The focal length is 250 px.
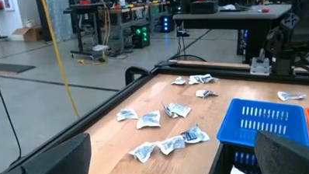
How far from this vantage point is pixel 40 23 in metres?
5.185

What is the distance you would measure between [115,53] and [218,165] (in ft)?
13.368

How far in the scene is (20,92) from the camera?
9.179ft

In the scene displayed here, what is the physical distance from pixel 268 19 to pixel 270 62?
0.871 feet

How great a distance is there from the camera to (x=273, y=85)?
0.679 m

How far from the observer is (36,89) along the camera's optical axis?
285.6 cm

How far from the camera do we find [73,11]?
4.217 m

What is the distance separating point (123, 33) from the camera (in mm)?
4484

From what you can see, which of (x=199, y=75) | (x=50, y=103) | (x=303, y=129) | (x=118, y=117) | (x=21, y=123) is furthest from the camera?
(x=50, y=103)

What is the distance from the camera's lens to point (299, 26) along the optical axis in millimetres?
615

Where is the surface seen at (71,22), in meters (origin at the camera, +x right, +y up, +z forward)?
(-1.521, 1.188, 4.611)

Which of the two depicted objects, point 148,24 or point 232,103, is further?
point 148,24

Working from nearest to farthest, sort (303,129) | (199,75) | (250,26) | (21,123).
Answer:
(303,129) → (199,75) → (250,26) → (21,123)

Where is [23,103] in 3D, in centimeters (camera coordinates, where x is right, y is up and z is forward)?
(-134.5, -16.3, 253.1)

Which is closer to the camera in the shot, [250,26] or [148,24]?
[250,26]

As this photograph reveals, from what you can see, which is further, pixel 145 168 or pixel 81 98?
pixel 81 98

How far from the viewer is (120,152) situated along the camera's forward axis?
415 mm

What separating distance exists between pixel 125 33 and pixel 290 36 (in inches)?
161.33

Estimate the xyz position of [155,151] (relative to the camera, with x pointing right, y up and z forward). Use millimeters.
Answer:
(2, -107, 410)

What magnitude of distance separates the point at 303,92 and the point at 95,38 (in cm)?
432.4

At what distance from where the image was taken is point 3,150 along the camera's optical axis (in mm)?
1751

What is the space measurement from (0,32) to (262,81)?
18.783ft

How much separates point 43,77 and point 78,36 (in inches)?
55.67
